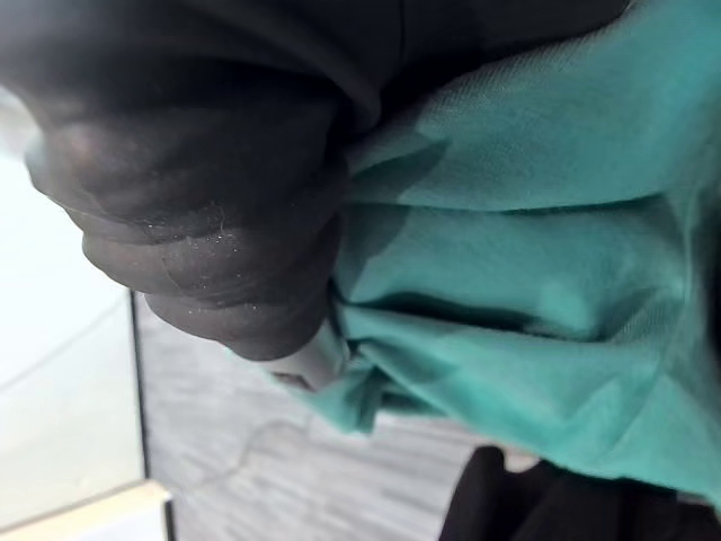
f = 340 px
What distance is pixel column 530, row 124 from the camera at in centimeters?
6.9 centimeters
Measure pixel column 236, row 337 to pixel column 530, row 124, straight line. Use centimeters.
7.4 centimeters
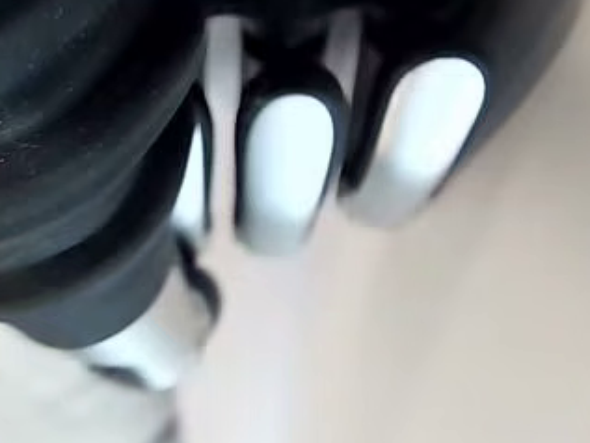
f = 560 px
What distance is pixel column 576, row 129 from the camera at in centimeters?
15.7 centimeters
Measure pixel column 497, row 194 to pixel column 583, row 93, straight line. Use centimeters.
3.1 centimeters
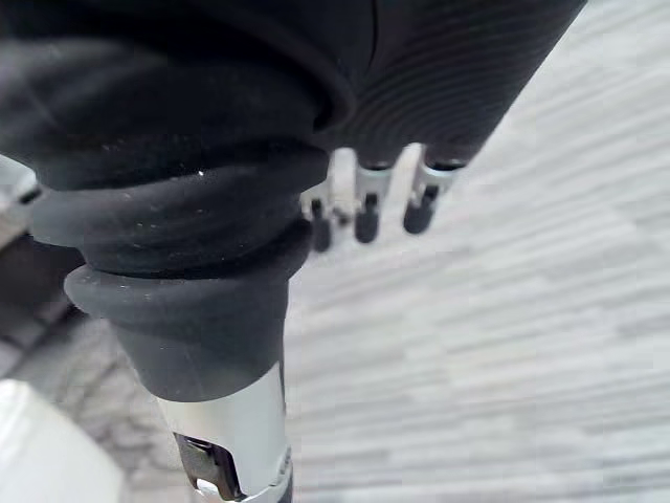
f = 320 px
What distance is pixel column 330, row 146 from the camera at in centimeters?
9.5 centimeters
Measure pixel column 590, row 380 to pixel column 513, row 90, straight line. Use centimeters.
64.7 centimeters
